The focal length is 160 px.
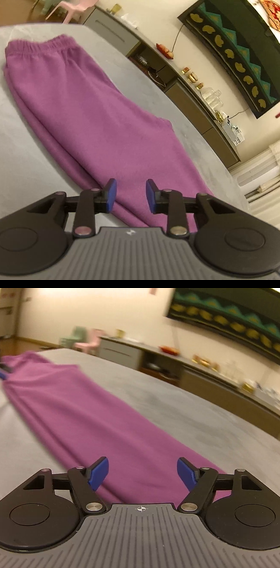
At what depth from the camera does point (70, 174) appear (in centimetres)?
15.9

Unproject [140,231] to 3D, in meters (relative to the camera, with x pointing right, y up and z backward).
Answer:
(0.001, -0.038, -0.060)

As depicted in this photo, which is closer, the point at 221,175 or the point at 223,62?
the point at 221,175

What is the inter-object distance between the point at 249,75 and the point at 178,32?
87.0 cm

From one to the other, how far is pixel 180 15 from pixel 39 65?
1627 mm

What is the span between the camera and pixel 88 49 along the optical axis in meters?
0.367

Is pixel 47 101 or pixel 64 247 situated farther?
pixel 47 101

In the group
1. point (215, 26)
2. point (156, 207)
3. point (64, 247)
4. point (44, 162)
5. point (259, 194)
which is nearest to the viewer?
point (64, 247)

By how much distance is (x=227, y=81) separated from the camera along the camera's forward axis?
1511 millimetres

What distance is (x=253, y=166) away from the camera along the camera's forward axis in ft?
5.255

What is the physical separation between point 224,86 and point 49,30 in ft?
5.744

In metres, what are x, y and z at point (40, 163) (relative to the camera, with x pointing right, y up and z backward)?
(-0.103, -0.024, -0.144)

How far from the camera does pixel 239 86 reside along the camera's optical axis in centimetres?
142.6

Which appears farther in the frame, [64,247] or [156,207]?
[156,207]

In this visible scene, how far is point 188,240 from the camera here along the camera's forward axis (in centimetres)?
5.5

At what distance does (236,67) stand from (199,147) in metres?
1.373

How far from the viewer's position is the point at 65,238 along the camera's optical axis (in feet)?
0.163

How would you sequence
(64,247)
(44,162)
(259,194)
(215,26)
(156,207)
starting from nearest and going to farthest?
(64,247) < (156,207) < (44,162) < (215,26) < (259,194)

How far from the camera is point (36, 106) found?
0.156 meters

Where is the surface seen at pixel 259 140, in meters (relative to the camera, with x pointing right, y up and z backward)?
(1.614, 0.011, -1.729)

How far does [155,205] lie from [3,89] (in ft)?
0.726

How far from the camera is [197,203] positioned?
0.090m

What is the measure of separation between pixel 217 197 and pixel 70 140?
1.429 feet
